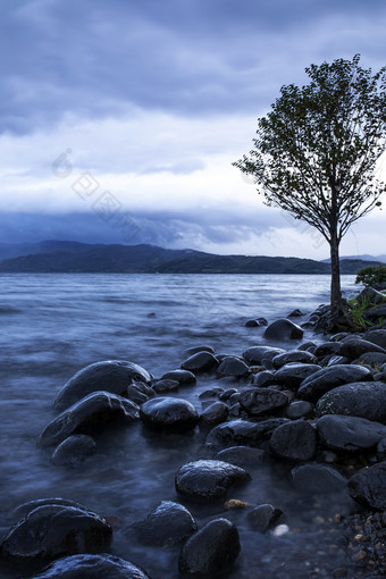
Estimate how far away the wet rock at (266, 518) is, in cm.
351.0
